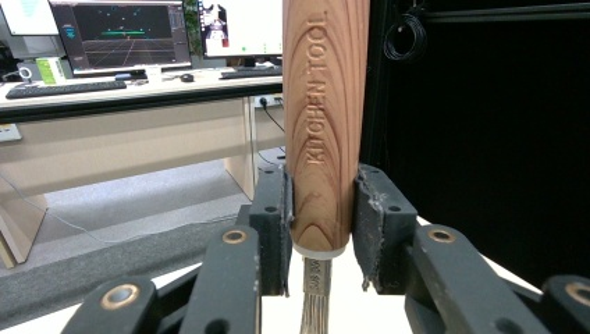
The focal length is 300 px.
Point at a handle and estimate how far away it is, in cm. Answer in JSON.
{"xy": [324, 24], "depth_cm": 8.7}
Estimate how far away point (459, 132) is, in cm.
118.3
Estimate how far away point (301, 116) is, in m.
0.09
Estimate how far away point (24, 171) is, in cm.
128.5
